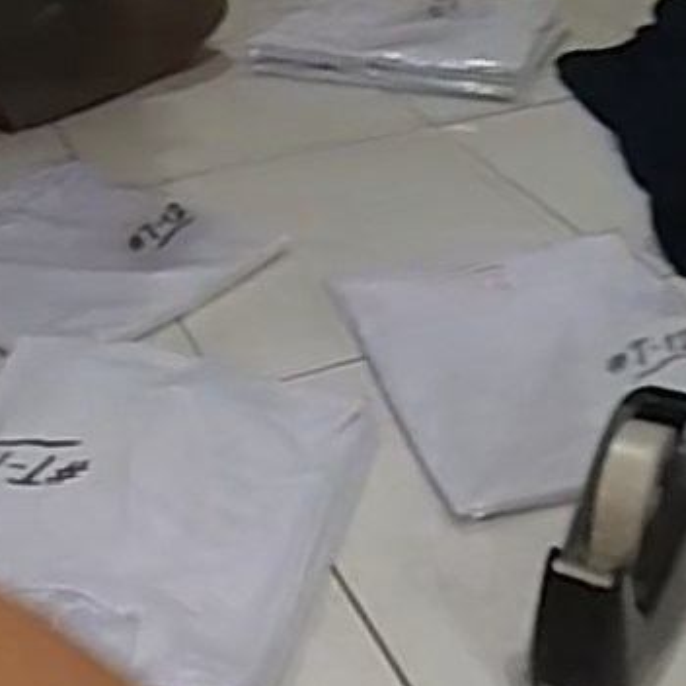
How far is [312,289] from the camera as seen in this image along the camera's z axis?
3.479ft

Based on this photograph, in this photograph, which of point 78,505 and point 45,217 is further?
point 45,217

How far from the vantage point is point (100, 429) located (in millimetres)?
823

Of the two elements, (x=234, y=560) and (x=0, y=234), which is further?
(x=0, y=234)

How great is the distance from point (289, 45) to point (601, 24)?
0.392 m

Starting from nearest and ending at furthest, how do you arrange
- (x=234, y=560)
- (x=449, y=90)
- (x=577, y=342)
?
1. (x=234, y=560)
2. (x=577, y=342)
3. (x=449, y=90)

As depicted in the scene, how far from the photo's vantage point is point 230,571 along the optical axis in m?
0.735

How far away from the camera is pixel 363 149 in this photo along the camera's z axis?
1.322m

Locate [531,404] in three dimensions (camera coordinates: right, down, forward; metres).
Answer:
(0.138, 0.045, 0.902)

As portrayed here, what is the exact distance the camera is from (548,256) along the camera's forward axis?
3.555 feet

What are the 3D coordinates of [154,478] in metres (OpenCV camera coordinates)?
(-0.123, 0.088, 0.796)

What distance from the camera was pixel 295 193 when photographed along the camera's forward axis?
1.225 metres

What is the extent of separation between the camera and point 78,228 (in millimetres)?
1125

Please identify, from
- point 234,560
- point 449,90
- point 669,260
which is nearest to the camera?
point 234,560

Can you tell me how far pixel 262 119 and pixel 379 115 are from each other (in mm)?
144

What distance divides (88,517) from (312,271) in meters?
0.362

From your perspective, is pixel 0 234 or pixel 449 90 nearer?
pixel 0 234

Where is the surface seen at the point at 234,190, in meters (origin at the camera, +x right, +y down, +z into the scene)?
(-0.111, -0.157, 1.233)

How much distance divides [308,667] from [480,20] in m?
0.951

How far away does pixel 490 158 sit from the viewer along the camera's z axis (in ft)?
4.359

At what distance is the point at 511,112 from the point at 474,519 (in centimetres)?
67.9

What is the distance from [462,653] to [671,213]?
51.9 cm

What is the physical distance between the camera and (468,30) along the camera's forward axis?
1451mm
